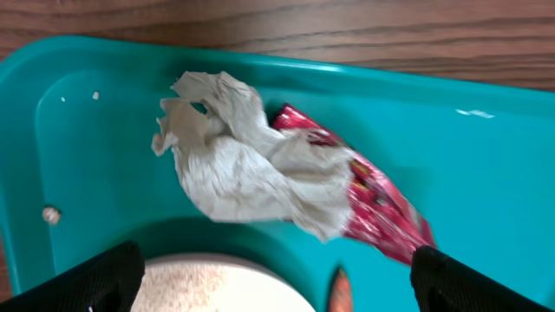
L/R of the red wrapper at (388, 225) w.r.t. gripper: right
depth to the red wrapper at (388, 225): 163 millimeters
